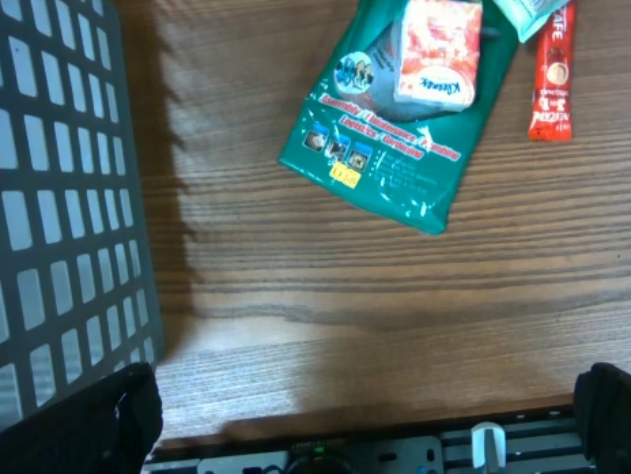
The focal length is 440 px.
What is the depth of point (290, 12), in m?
0.34
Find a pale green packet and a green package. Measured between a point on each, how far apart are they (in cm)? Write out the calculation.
Pale green packet: at (528, 12), depth ≈ 31.2 cm
Green package: at (382, 149), depth ≈ 33.3 cm
Difference across the image ≈ 13.9 cm
Depth difference = 33.3 - 31.2 = 2.1 cm
Straight-line distance = sqrt(difference across the image^2 + depth difference^2) = sqrt(13.9^2 + 2.1^2) = 14.1 cm
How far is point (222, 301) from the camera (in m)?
0.37
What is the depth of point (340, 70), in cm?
32.3
